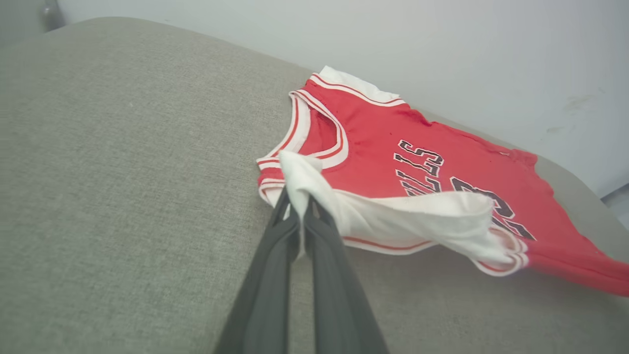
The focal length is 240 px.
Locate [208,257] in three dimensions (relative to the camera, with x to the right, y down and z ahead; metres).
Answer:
(-0.074, 0.063, 0.169)

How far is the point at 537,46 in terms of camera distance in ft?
1.836

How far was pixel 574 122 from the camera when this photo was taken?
0.689m

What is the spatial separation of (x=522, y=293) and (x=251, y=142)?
0.317 metres

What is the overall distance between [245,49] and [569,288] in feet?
1.862

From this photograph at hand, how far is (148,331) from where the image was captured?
13.3cm

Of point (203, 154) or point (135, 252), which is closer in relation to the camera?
point (135, 252)

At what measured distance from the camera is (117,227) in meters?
0.163

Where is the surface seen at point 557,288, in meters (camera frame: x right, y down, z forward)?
(0.271, 0.134, 0.250)

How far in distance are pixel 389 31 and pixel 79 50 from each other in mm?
574

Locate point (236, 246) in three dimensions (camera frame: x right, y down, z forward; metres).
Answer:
(-0.058, 0.058, 0.179)

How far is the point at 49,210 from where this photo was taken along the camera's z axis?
0.157 meters

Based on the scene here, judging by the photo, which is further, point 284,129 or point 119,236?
point 284,129

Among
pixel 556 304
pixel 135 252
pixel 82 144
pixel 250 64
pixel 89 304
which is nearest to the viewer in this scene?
pixel 89 304

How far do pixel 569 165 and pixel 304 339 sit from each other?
3.642ft

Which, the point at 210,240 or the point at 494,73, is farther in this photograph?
the point at 494,73

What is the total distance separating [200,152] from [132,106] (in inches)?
3.65

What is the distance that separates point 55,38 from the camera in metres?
0.296

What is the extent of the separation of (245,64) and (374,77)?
0.384 metres

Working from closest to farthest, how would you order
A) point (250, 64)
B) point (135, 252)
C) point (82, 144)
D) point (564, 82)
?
point (135, 252) → point (82, 144) → point (250, 64) → point (564, 82)

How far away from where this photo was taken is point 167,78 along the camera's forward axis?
0.286 meters

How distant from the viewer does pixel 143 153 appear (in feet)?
0.677

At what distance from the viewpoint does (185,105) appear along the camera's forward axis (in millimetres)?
261
